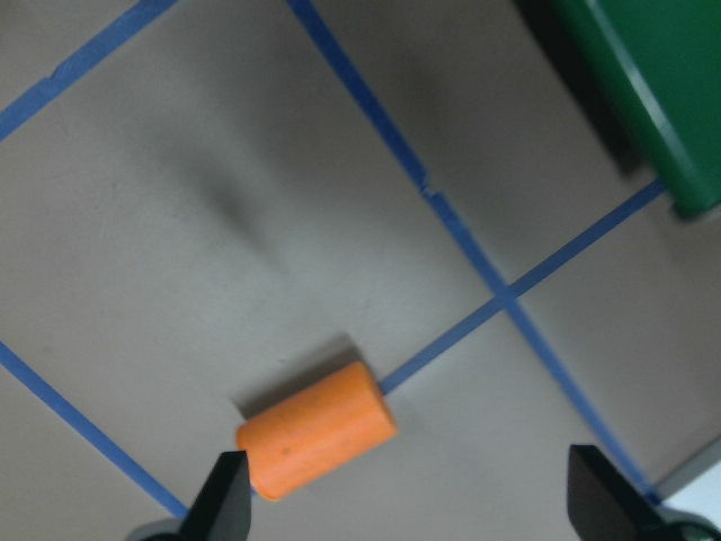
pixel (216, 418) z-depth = 11.9 inches
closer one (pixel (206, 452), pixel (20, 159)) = Pixel (20, 159)
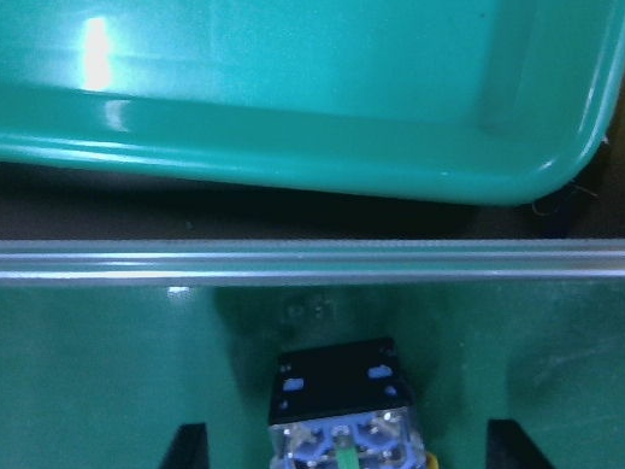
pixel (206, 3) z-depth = 7.2 inches
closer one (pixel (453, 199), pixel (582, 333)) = Pixel (582, 333)
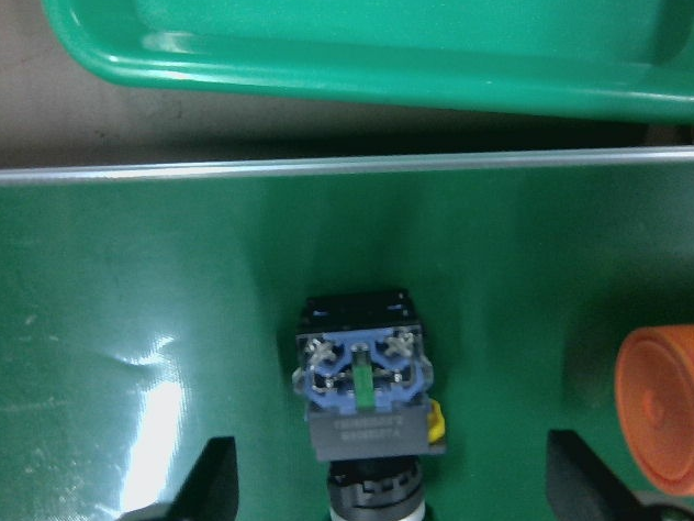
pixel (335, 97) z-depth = 7.0 inches
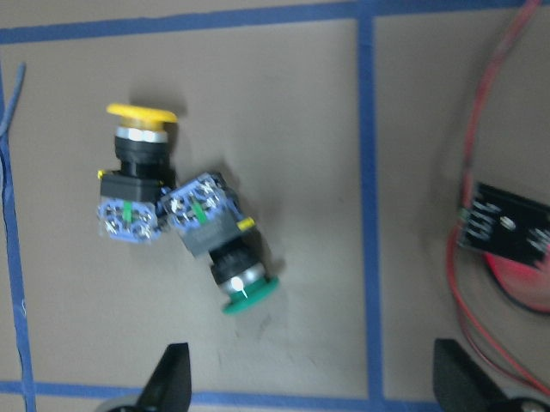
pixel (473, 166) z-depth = 9.2 inches
